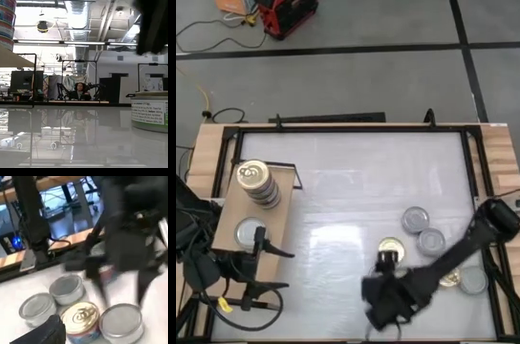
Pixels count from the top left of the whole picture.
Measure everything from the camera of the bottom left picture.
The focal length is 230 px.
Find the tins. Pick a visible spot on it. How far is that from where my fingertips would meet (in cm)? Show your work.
Where the fingertips would meet: pixel (129, 327), depth ≈ 11.0 cm
Tins: pixel (81, 317), depth ≈ 47.0 cm
Ahead = object depth − fingertip depth = 47.0 − 11.0 = 36.0 cm
Right of the fingertips ≈ -6.5 cm
Down from the fingertips ≈ 4.2 cm
Straight-line distance = √(ahead² + right² + down²) = √(36.0² + (-6.5)² + 4.2²) = 36.8 cm
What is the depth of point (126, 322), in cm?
44.6
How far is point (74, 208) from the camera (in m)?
3.182
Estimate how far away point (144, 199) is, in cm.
27.4
